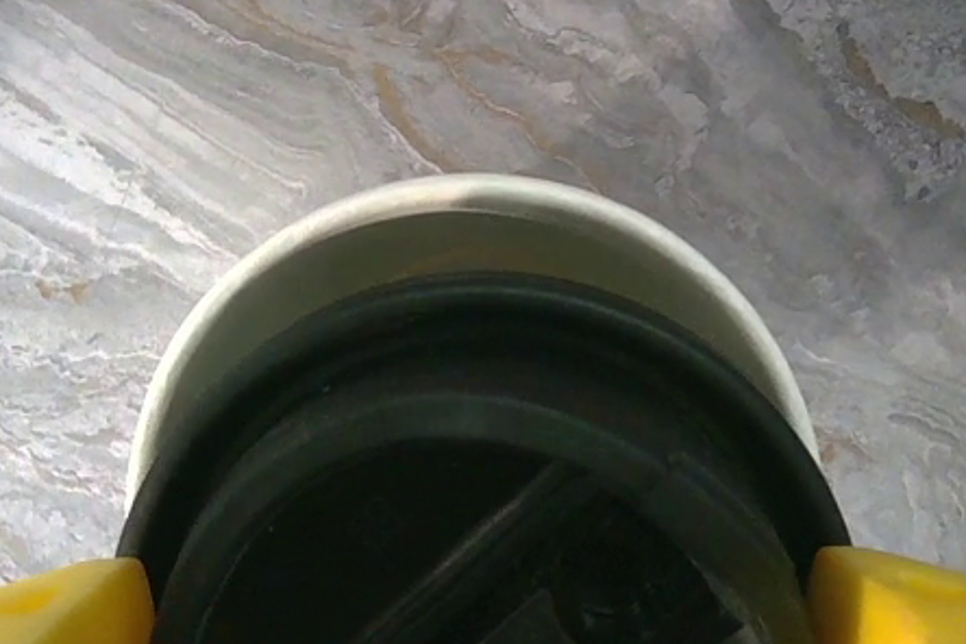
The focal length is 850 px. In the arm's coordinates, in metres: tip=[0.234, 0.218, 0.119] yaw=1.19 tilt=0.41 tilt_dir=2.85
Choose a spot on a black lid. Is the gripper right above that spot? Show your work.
Black lid: pixel (468, 579)
Where the gripper would land: (480, 596)
Error right in the image ≈ -0.001 m
Error up in the image ≈ 0.006 m
Image right, in the arm's axes = (cos(yaw), sin(yaw)) = (cos(1.19), sin(1.19)) = (0.372, 0.928)
Image up, in the arm's axes = (-sin(yaw), cos(yaw)) = (-0.928, 0.372)
Move = error right · image right + error up · image up = -0.001 · (0.372, 0.928) + 0.006 · (-0.928, 0.372) = (-0.006, 0.001) m
Goal = tip + move = (0.234, 0.218) + (-0.006, 0.001) = (0.228, 0.219) m
Length of the move = √((-0.006)² + 0.001²) = 0.006 m
Lined up (within 0.02 m)? 0.006 < 0.02, so yes
